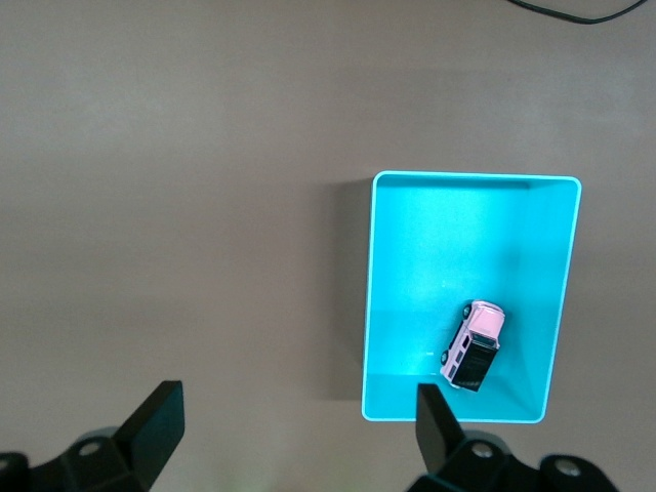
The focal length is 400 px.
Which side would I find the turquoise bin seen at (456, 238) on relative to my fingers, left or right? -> right
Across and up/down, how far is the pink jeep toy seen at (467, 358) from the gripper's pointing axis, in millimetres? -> 194 to the right, 126 down
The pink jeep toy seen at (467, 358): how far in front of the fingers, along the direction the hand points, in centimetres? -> 34
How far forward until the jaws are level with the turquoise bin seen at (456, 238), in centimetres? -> 38
